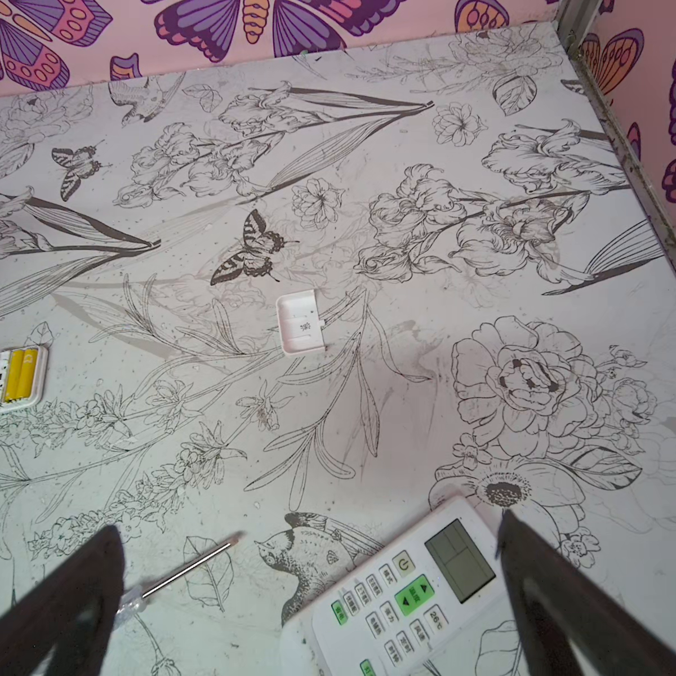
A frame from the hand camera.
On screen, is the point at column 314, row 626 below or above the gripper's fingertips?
Below

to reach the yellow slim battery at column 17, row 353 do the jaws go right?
No

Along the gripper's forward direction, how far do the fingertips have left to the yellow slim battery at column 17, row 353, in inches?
9.2in

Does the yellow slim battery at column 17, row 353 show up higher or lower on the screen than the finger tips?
Higher

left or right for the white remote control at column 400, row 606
Right

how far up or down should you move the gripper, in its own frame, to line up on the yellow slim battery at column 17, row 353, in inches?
3.3in down

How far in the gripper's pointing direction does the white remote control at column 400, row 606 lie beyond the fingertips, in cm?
7.1cm

